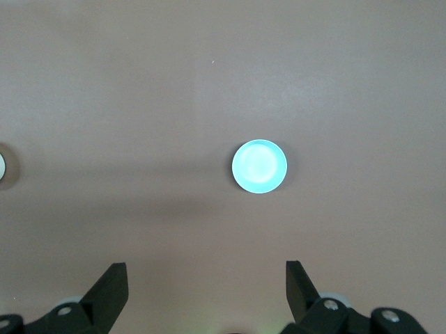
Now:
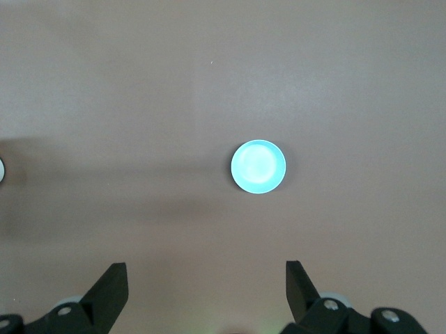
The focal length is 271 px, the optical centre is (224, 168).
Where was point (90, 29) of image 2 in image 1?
[92, 28]
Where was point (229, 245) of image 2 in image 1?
[230, 245]
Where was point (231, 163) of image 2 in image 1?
[231, 162]
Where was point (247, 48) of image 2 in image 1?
[248, 48]
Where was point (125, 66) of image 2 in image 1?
[127, 65]
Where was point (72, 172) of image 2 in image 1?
[73, 172]
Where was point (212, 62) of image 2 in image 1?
[213, 61]
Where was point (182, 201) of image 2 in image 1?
[183, 201]
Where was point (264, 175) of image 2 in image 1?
[265, 174]
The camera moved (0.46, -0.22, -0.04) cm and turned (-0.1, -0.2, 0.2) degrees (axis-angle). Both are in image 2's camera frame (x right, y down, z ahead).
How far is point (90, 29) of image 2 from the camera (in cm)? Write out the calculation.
Match in image 1: (92, 28)
Lens distortion: small
Corrected for the turn = (92, 28) rotated by (0.1, 0.2, -0.2) degrees = (93, 28)
Disparity in x = 93 - 90 = 3 px, too small to triangulate
Estimated depth ≈ 60.1 cm
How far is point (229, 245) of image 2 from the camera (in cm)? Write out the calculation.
Match in image 1: (230, 245)
Lens distortion: small
Corrected for the turn = (230, 245) rotated by (0.1, 0.2, -0.2) degrees = (231, 244)
Disparity in x = 231 - 229 = 2 px, too small to triangulate
Estimated depth ≈ 67.4 cm
